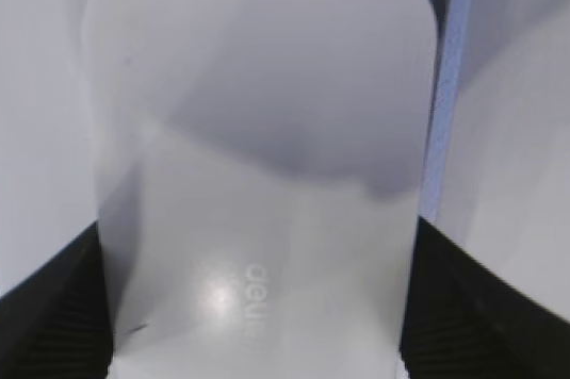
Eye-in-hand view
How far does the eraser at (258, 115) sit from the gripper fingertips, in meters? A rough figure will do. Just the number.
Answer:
0.04
